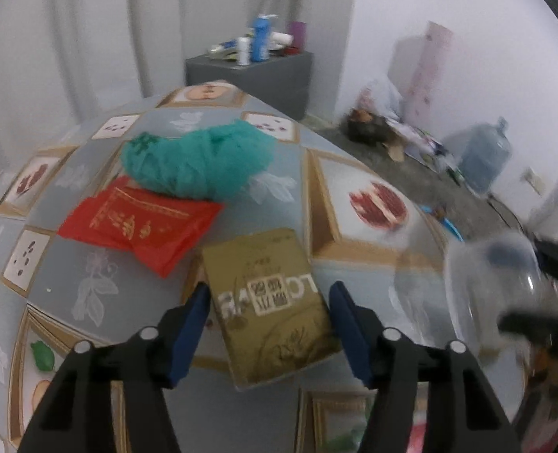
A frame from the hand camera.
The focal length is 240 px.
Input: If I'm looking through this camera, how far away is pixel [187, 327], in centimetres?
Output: It's roughly 8.3cm from the lens.
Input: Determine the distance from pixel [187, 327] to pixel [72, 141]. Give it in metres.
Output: 0.338m or so.
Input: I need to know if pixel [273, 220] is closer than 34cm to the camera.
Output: Yes
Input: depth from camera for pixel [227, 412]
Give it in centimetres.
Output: Roughly 9.1cm.
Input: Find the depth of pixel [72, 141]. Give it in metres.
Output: The depth is 0.230m.
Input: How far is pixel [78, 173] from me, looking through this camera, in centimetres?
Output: Somewhere near 18.9cm.
